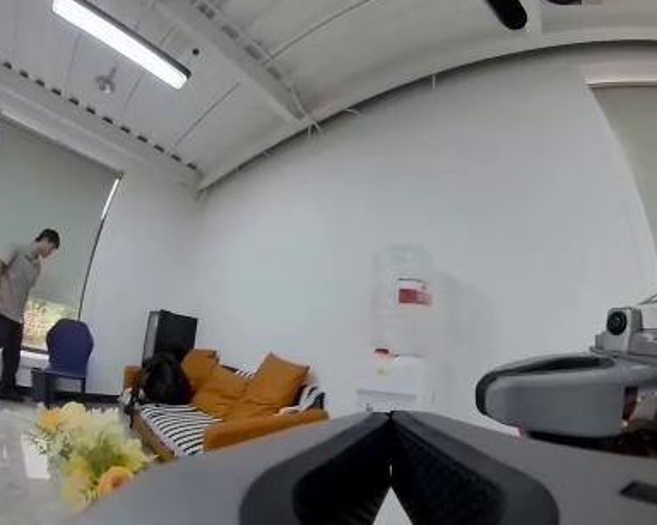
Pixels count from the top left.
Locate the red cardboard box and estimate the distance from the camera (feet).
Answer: There isn't a red cardboard box in this view.
Please report the distance between the lens and the spot at pixel (303,399).
Answer: I'd say 4.5 ft.
Locate an orange sofa and estimate the distance from the camera (feet).
Answer: (248,395), 4.7 ft
